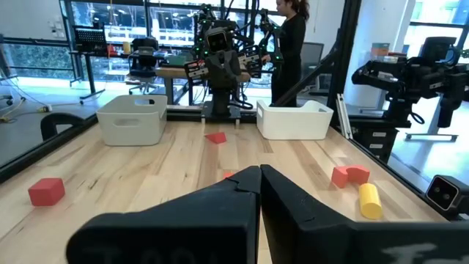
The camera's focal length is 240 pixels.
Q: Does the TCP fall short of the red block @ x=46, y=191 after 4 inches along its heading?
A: Yes.
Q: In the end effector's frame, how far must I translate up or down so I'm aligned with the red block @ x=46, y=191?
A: 5.6 inches down.
